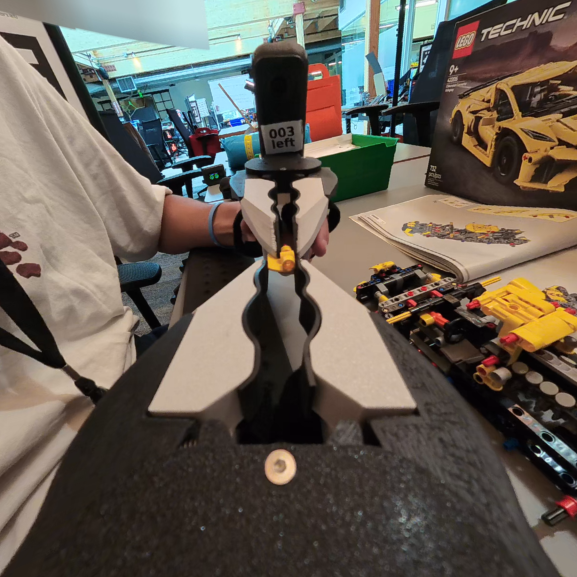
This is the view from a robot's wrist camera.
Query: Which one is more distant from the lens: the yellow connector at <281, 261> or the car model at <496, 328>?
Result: It would be the car model.
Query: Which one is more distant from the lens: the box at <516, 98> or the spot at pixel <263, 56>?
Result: It would be the box at <516, 98>.
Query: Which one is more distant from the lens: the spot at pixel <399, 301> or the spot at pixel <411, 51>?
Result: It would be the spot at pixel <411, 51>.
